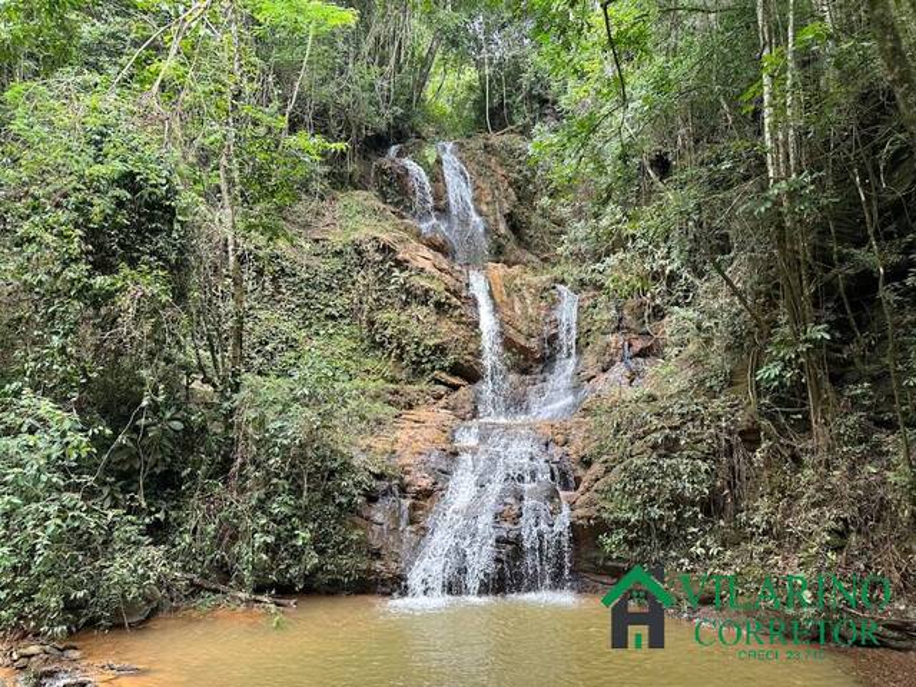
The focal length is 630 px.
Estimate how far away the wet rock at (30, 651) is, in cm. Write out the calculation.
Edge pixels: (13, 655), (44, 650)
Actual span ≈ 25.1 cm
Span in the image = √((44 − 13)² + (655 − 650)²) = 31 px
Depth = focal length × actual span ÷ span in the image = 630 × 25.1 ÷ 31 = 510.1 cm
